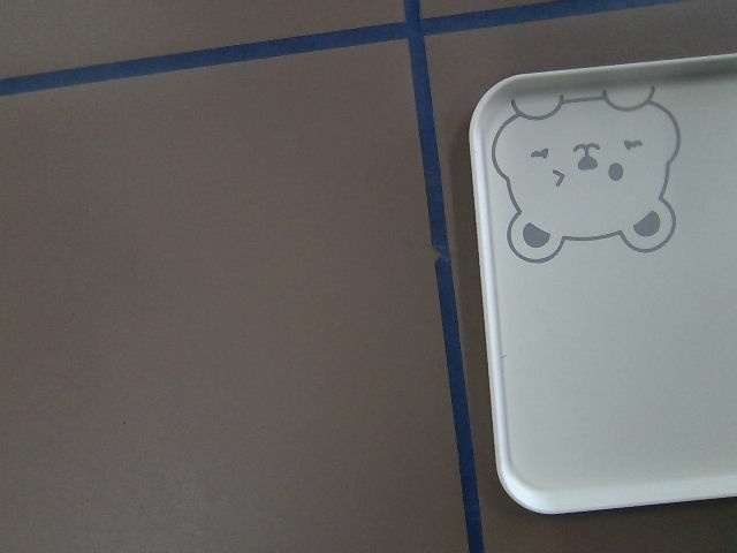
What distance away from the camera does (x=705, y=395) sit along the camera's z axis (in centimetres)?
33.3

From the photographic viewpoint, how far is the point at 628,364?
1.089ft

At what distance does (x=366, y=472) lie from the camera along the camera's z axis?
343 millimetres

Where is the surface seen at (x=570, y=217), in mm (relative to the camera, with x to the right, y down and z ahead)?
(123, -38, 327)

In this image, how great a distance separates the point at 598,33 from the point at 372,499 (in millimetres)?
319

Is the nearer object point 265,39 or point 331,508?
point 265,39

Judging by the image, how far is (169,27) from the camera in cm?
32.5

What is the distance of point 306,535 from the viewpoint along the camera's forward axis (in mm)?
347

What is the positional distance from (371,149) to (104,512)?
0.291m

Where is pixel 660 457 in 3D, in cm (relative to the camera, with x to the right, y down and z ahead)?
(18.3, 11.2, 33.5)

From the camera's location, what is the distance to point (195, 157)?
1.085 ft

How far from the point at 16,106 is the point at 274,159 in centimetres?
16.4

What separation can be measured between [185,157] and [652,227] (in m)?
0.289

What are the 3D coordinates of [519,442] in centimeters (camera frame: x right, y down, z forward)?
(9.5, 10.2, 33.6)

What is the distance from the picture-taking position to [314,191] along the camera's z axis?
33.1 centimetres

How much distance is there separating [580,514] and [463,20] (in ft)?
1.035

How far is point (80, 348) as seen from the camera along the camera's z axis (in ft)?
1.120

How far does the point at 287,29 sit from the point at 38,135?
168 millimetres

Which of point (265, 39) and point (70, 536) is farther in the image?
point (70, 536)

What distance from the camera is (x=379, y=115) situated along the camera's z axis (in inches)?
12.86

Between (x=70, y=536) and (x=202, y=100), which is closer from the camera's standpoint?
(x=202, y=100)
